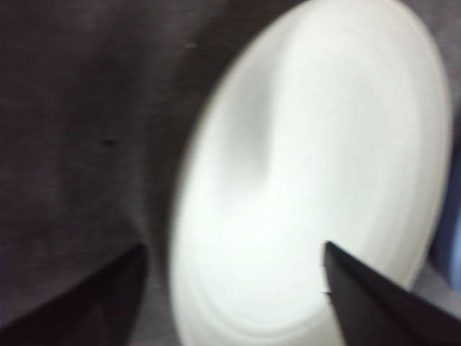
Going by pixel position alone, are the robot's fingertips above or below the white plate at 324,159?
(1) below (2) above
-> 1
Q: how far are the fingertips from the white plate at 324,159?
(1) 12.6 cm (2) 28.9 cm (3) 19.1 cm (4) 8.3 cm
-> 4
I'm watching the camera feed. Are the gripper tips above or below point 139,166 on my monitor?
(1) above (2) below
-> 2
